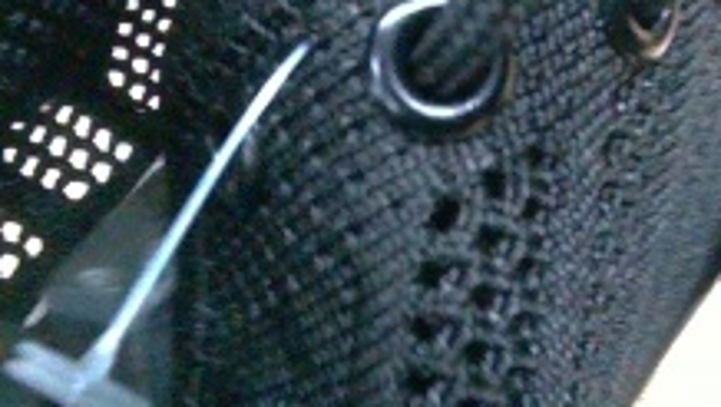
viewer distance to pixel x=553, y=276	6.4 cm
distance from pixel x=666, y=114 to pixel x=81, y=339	5.8 cm
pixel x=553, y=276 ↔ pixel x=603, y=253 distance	0.7 cm
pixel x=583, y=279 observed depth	6.6 cm
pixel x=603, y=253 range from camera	6.8 cm
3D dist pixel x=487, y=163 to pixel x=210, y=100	2.5 cm
